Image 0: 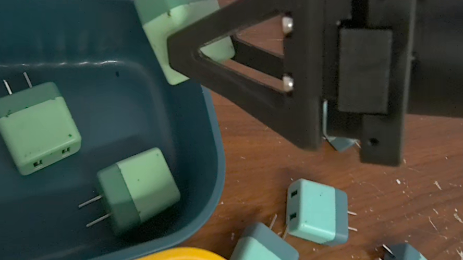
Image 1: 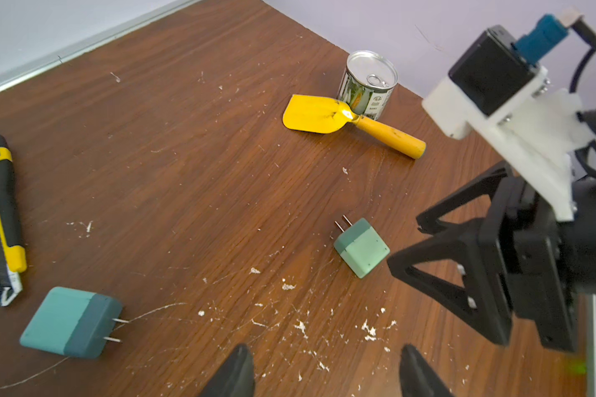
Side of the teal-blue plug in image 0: right.
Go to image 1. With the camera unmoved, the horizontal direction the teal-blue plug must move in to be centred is right.
